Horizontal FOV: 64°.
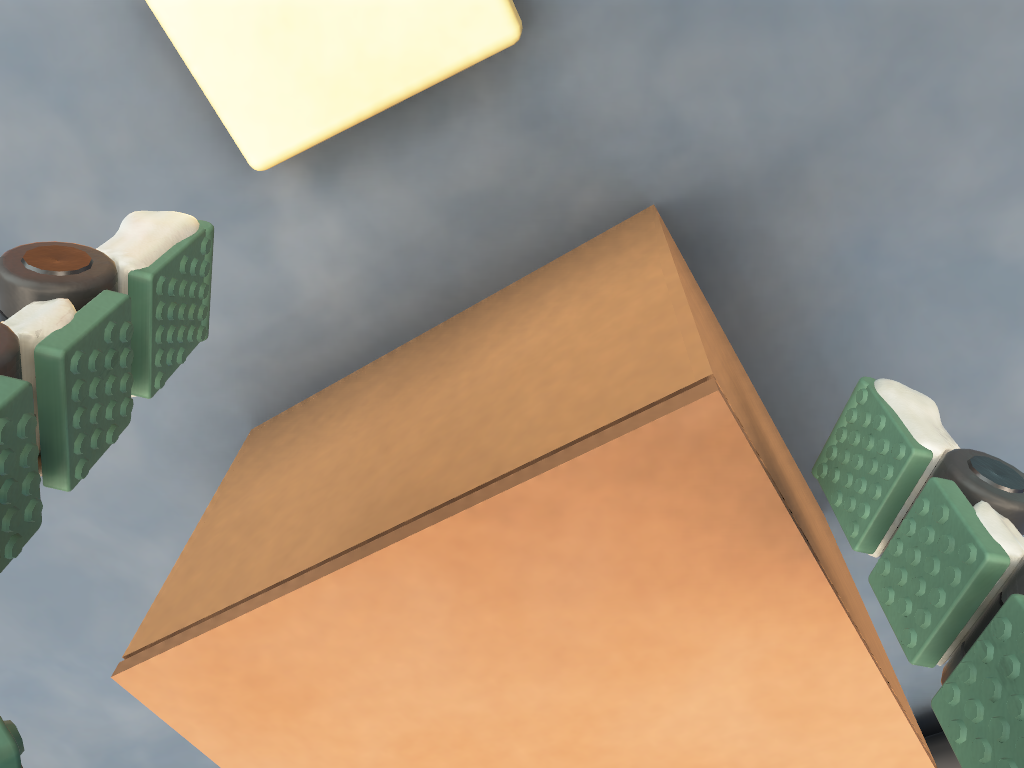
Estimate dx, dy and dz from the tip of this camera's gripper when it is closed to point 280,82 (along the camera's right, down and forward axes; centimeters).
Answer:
(-5.8, -6.4, 4.0)

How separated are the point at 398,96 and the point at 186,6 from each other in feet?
0.163

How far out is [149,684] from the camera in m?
0.175

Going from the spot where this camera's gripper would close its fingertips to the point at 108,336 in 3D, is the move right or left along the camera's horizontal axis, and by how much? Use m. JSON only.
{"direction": "left", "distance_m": 0.057}

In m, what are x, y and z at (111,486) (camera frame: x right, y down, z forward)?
(-0.132, 0.034, 0.271)

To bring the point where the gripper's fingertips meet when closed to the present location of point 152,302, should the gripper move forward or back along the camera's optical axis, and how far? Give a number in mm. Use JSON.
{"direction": "back", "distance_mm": 29}

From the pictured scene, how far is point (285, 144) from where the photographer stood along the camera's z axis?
0.197 m

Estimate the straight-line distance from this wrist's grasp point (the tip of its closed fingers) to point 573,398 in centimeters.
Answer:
1.4

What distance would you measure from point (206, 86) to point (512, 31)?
0.072 metres

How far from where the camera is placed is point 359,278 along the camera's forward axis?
0.753 feet

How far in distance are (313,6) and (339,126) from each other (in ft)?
0.086

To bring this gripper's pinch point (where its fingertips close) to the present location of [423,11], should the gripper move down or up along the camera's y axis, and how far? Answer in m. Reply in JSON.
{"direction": "up", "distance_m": 0.077}

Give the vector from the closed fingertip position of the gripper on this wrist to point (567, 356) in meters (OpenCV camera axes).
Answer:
(0.008, 0.000, 0.024)

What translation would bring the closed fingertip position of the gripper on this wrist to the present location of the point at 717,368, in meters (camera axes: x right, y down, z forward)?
(0.034, 0.003, 0.002)

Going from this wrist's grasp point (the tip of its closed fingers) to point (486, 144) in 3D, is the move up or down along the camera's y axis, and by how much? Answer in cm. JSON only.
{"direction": "up", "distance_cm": 5.6}

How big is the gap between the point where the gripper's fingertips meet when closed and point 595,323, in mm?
33

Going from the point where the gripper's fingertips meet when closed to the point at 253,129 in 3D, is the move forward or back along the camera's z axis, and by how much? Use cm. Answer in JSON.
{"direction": "forward", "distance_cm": 4.6}

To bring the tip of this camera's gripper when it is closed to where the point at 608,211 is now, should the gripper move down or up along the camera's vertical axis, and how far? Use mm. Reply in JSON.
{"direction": "up", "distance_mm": 40}

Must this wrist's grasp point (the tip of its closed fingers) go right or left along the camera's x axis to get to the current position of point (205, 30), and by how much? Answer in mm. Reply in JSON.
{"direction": "left", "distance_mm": 73}

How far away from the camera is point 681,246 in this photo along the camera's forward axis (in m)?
0.221
